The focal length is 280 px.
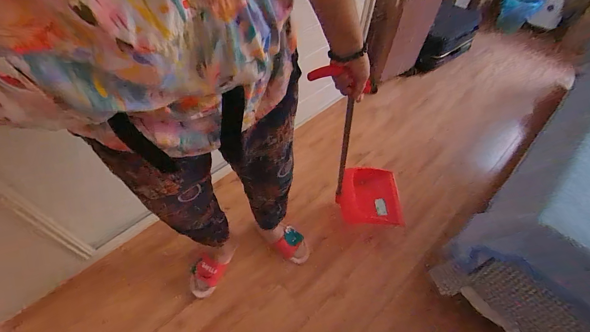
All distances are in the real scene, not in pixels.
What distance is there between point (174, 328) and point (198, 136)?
0.941 meters

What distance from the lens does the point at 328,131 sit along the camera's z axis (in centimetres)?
152.8

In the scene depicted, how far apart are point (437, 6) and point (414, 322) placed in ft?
6.034

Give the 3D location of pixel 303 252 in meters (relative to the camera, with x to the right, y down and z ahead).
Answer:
(0.034, 0.366, 1.199)

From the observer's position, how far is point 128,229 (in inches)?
42.30

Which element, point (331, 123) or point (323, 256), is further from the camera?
point (331, 123)

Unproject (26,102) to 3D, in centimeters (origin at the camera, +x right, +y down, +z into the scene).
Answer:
(-20.8, -4.9, 21.9)

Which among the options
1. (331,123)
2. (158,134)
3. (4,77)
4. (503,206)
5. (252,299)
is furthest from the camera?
(331,123)

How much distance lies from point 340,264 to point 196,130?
91.5 centimetres

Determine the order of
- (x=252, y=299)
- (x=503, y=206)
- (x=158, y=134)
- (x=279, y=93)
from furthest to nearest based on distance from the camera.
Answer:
(x=252, y=299) → (x=503, y=206) → (x=279, y=93) → (x=158, y=134)

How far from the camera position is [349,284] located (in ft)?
3.717

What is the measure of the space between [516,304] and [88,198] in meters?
1.335

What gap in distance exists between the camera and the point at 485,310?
95.5 cm

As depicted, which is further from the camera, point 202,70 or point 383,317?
point 383,317

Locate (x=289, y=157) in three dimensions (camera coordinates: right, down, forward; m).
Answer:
(-0.014, -0.022, 0.762)

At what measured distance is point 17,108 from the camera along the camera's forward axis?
22.2 cm

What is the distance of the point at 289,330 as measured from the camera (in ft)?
3.582

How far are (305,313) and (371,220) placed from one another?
452mm

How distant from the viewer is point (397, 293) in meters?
1.069

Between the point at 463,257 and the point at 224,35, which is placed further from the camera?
the point at 463,257

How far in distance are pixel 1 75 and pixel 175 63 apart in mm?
113

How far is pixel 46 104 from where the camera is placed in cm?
22.5

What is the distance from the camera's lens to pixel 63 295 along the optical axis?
3.274 ft
